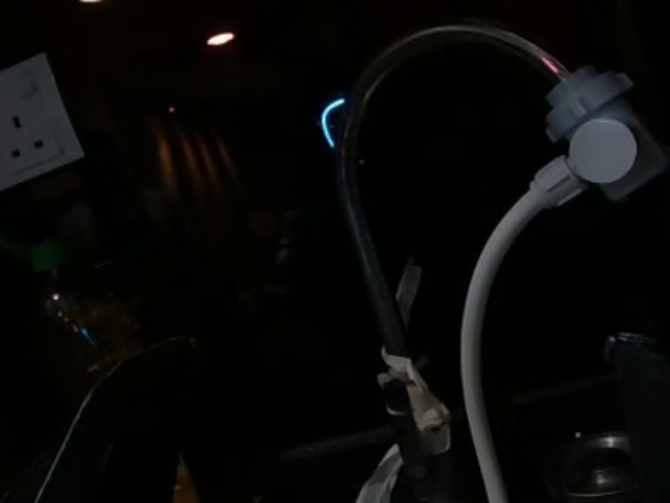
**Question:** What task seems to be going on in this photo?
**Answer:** The robot or gripper seems to be working around a tap with a hose attachment fitted to it.

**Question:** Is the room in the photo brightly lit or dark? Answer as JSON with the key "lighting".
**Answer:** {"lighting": "dark"}

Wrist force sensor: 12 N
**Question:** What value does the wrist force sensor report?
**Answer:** 12 N

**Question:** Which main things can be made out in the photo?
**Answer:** curved tap, pale hose, round-faced fitting, wall socket

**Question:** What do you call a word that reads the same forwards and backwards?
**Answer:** a palindrome

**Question:** How far away from the viewer does the spot at (x=412, y=307) sit (centimeters)?
**Answer:** 48.9 cm.

